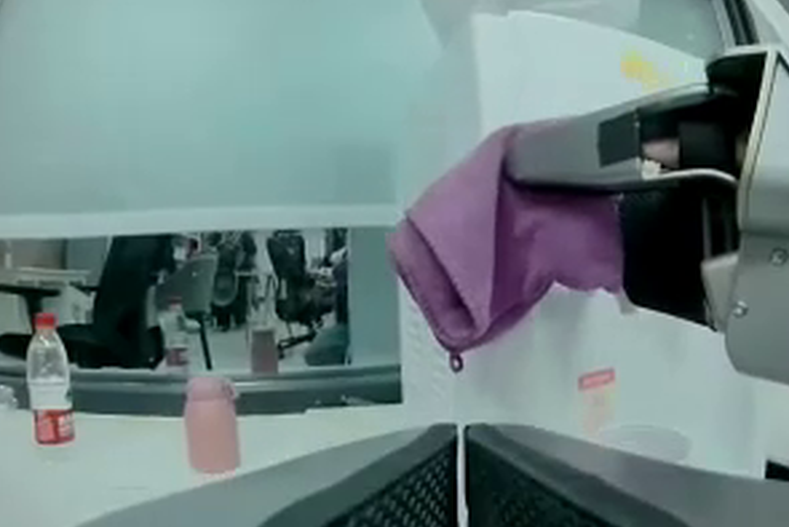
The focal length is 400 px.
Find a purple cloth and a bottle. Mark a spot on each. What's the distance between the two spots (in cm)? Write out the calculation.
Purple cloth: at (482, 250), depth: about 18.5 cm
Bottle: at (209, 415), depth: about 47.8 cm
Gap across the image: about 42.6 cm
Depth gap = 47.8 - 18.5 = 29.3 cm
Total distance = sqrt(gap across the image^2 + depth gap^2) = sqrt(42.6^2 + 29.3^2) = 51.7 cm
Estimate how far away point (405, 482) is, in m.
0.07
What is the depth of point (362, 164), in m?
0.90
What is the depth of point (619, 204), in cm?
17.4
